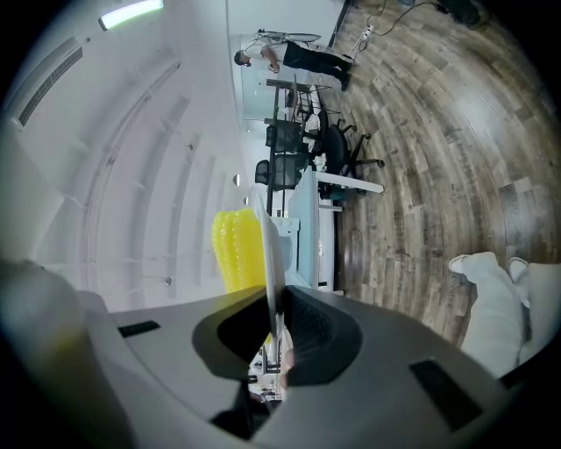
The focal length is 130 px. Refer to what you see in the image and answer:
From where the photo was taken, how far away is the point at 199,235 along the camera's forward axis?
4.583 metres

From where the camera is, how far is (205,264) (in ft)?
16.430

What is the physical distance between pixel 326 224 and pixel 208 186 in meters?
5.043

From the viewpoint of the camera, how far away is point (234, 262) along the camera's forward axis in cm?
10.0

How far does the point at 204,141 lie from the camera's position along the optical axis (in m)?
4.240

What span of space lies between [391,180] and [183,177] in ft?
15.887

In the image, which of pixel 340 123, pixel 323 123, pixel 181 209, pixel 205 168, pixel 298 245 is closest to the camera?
pixel 298 245

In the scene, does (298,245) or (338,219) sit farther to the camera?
(338,219)

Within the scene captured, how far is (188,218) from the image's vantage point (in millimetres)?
3923

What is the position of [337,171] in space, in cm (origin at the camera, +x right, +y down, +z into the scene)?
(51.8, -46.7, 112.9)

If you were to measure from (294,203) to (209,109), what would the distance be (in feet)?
14.562

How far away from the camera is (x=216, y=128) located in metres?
3.848

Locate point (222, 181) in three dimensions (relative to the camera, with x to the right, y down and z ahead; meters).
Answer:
(-2.951, -2.059, 6.201)

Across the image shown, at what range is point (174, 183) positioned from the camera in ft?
10.283

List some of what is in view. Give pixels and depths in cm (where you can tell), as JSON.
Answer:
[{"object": "plate", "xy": [269, 250]}, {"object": "corn", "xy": [235, 250], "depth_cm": 10.0}]

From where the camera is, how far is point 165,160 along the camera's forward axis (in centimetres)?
258.2

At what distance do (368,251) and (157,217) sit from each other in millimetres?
4198

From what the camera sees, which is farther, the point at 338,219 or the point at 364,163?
the point at 338,219
